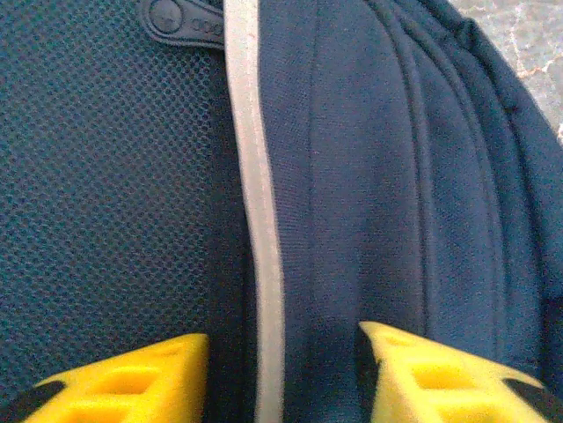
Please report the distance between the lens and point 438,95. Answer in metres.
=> 0.129 metres
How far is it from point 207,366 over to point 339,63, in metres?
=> 0.096 metres
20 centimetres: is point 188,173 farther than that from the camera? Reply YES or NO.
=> NO
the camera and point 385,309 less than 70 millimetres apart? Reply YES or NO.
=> NO
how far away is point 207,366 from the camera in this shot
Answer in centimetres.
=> 9.4 centimetres
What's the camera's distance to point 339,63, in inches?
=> 4.2 inches
